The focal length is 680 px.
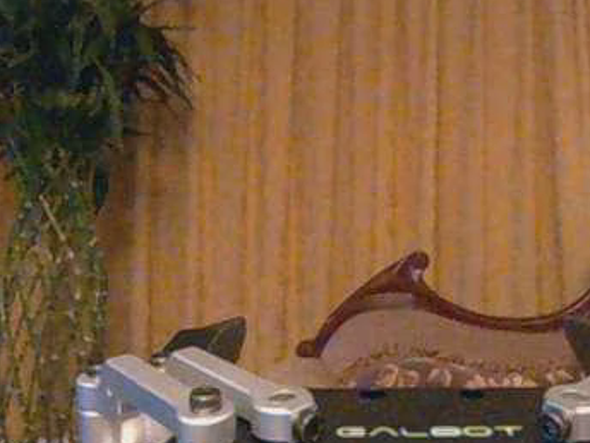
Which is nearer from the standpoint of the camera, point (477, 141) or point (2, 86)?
point (2, 86)

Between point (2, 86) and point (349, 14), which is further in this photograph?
point (349, 14)

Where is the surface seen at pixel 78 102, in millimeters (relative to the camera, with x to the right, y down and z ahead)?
(-583, -327, 1884)

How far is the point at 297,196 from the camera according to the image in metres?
2.512

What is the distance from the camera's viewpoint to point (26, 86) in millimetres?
1837

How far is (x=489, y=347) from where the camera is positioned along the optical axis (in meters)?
1.824

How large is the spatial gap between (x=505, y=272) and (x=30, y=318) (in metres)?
1.561

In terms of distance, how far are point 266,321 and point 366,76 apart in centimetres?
97.9

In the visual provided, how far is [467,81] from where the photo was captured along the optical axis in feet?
7.828

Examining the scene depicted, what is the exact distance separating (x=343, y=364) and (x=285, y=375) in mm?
168

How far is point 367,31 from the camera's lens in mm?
2441

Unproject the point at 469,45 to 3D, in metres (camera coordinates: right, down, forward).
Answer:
(0.638, -0.645, 2.380)

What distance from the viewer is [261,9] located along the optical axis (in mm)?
2511

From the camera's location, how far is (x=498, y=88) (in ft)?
7.771

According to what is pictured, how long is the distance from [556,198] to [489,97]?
439 millimetres

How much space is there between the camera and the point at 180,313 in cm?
258.5
